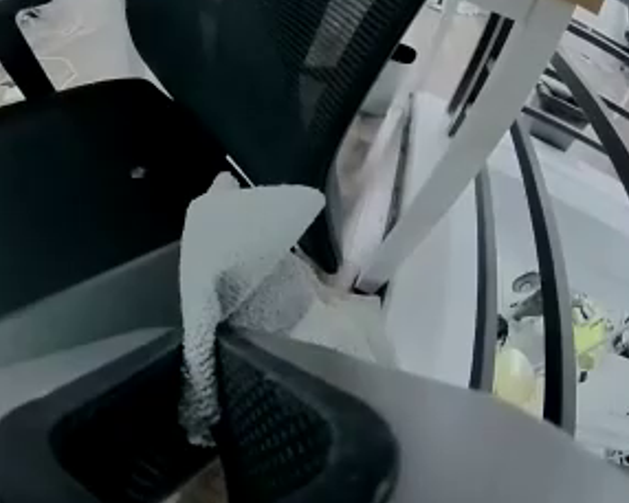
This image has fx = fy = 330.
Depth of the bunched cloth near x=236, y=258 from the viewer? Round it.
0.12 m
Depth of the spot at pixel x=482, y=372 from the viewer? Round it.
0.58 m
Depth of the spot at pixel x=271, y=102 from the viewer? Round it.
0.27 m
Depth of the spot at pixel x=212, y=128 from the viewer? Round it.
0.36 m
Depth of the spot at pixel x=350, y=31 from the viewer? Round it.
0.19 m
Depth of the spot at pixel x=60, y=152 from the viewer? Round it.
0.35 m
